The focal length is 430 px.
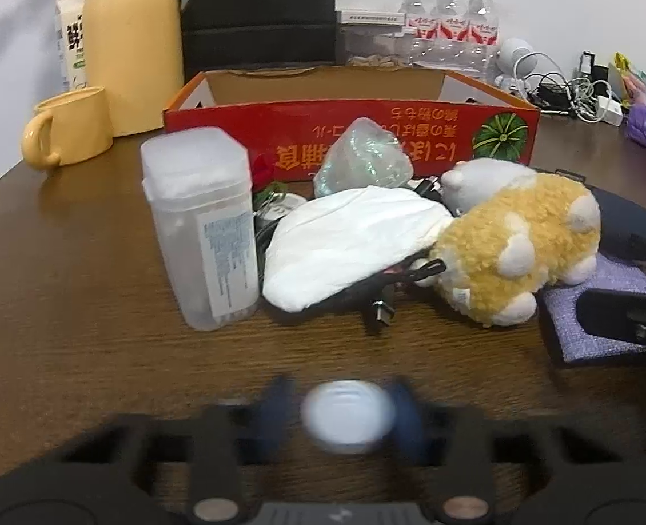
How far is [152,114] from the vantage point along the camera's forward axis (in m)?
0.50

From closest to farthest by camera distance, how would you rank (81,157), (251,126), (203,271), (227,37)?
(203,271) → (251,126) → (81,157) → (227,37)

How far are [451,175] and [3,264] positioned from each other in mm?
327

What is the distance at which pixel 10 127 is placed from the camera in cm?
68.9

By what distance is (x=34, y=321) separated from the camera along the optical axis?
8.11 inches

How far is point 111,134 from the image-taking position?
1.547ft

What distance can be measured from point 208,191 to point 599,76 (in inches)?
35.87

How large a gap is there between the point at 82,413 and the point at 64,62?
58.4cm

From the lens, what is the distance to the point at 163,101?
1.657 feet

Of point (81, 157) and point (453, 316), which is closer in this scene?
point (453, 316)

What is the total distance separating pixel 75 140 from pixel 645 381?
1.813 ft

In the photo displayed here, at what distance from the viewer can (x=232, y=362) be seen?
18.5 centimetres

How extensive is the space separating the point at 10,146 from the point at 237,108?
2.431 ft

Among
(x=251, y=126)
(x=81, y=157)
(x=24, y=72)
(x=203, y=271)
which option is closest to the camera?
(x=203, y=271)

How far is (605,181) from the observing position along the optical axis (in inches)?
15.43

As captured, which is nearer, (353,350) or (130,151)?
(353,350)

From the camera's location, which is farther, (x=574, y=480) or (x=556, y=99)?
(x=556, y=99)

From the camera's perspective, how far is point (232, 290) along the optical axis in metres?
0.19

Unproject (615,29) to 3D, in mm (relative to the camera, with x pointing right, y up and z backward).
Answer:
(657, 546, -699)

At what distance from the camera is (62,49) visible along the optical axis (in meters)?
0.50

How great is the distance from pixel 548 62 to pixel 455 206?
72.8 centimetres

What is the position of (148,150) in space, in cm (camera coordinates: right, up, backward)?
(-8.2, 5.3, -18.4)

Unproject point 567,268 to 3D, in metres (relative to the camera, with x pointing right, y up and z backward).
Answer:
(0.124, -0.002, -0.193)
